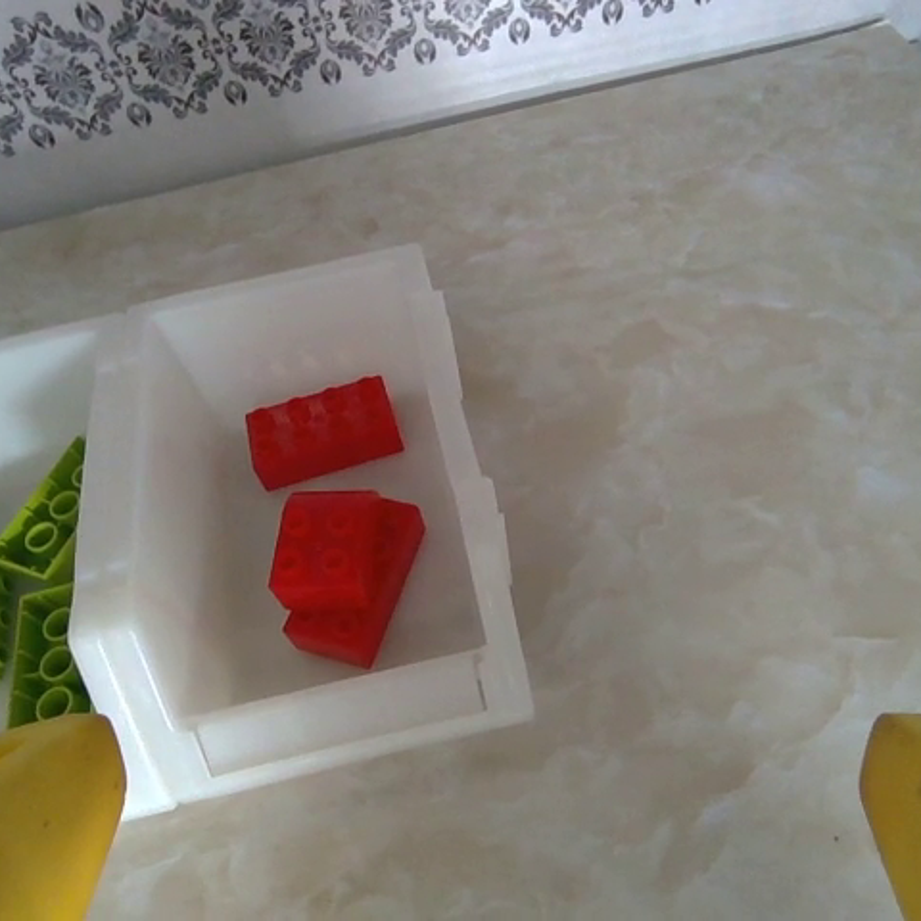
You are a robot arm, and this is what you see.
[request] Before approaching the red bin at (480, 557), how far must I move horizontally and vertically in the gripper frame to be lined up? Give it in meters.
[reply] 0.003 meters to the left, then 0.051 meters down
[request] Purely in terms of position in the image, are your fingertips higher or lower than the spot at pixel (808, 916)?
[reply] higher
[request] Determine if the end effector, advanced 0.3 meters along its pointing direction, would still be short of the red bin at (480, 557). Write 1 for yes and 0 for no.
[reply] 0
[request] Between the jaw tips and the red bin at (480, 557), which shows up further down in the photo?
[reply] the jaw tips
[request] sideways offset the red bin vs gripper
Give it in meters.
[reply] 0.003 meters to the left
